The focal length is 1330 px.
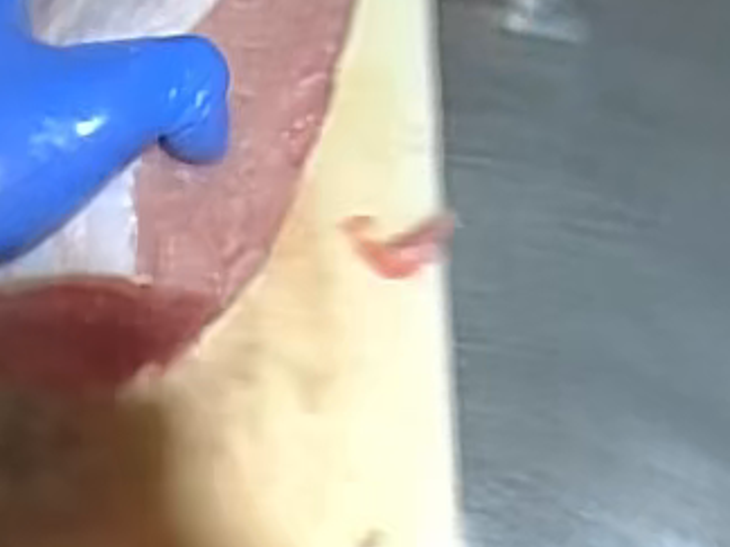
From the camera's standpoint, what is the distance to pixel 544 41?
2.562 ft

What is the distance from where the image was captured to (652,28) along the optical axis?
30.67 inches

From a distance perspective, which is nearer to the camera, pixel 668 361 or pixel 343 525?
pixel 343 525

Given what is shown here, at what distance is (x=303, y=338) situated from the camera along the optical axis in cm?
46.8

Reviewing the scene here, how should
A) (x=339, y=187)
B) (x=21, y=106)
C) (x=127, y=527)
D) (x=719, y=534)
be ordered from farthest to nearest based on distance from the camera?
1. (x=719, y=534)
2. (x=339, y=187)
3. (x=127, y=527)
4. (x=21, y=106)

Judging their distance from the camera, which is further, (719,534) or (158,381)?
(719,534)

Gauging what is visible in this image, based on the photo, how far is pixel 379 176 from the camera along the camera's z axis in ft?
1.648

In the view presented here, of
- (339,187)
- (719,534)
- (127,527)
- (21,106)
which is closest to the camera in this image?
(21,106)

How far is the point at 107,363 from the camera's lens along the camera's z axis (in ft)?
1.147

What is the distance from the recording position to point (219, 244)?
1.094 ft

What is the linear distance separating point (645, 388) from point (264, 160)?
0.386 meters

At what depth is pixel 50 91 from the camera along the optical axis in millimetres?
300

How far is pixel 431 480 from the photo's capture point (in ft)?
1.464

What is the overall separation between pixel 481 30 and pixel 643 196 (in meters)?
0.134

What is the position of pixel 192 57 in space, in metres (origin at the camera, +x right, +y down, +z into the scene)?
(-0.042, -0.051, 0.319)

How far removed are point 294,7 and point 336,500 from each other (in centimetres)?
16.4

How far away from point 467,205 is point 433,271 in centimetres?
24.9

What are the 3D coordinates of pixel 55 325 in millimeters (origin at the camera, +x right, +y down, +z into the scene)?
(-79, 13, 330)

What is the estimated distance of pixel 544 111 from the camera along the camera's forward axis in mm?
760

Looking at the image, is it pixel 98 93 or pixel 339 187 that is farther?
pixel 339 187

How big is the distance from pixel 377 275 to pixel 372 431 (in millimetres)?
60

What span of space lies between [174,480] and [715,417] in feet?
1.108

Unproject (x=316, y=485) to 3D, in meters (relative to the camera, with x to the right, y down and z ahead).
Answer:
(-0.016, 0.070, 0.440)
